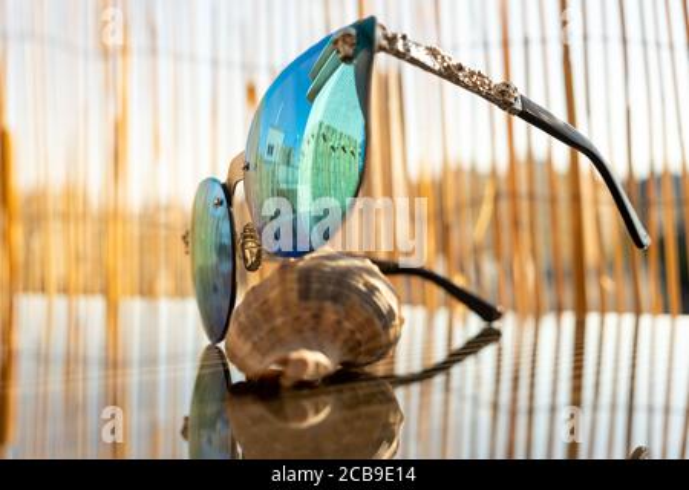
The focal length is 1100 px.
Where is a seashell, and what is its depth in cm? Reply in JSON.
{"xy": [314, 319], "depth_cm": 25.8}
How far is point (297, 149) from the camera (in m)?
0.290
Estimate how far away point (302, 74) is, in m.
0.295
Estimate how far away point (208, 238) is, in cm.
34.9
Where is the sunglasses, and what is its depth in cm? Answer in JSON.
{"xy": [333, 164], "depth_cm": 28.9}
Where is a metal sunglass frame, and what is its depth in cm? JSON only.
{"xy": [489, 94], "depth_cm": 30.7}
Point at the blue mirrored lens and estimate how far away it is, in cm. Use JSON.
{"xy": [310, 146], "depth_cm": 29.0}
